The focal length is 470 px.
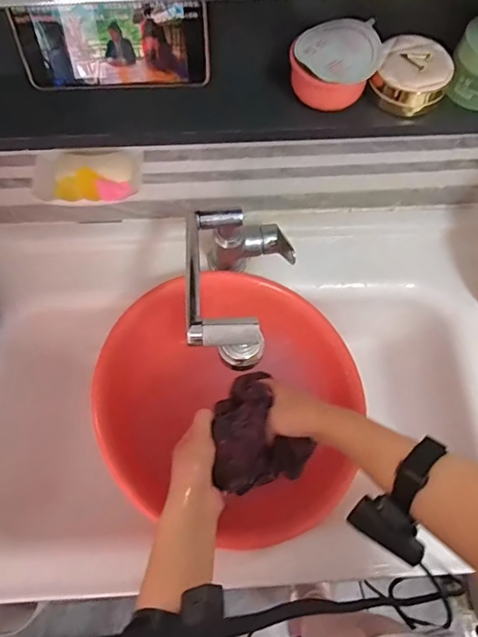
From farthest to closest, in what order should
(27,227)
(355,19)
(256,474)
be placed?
(27,227), (256,474), (355,19)

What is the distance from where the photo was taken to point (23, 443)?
26.31 inches

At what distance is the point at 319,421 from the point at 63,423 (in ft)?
1.304

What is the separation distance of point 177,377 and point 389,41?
438 millimetres

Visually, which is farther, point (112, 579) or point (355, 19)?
point (112, 579)

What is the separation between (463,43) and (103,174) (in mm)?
393

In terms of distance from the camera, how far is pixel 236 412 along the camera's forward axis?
0.527 meters

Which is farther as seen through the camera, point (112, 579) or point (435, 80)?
point (112, 579)

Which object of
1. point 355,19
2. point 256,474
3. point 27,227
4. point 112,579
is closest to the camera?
point 355,19

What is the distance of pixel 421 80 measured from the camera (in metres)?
0.433

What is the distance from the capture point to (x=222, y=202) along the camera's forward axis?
71.0cm

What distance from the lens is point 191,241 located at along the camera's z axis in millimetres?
534

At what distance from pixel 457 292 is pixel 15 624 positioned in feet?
4.282

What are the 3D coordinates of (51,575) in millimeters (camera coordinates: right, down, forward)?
(-246, 337, 612)

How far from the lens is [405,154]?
25.55 inches

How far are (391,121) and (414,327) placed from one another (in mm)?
361

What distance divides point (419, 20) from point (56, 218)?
0.523 m

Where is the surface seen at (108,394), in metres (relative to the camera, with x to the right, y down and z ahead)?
(-0.158, 0.092, 0.572)

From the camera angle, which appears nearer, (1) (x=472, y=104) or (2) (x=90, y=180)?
(1) (x=472, y=104)

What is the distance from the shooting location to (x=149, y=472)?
562 mm

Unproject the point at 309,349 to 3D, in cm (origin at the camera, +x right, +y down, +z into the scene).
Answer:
(10.4, 4.7, 70.5)

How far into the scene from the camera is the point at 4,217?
2.268ft

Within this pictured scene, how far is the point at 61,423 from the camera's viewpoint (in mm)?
696
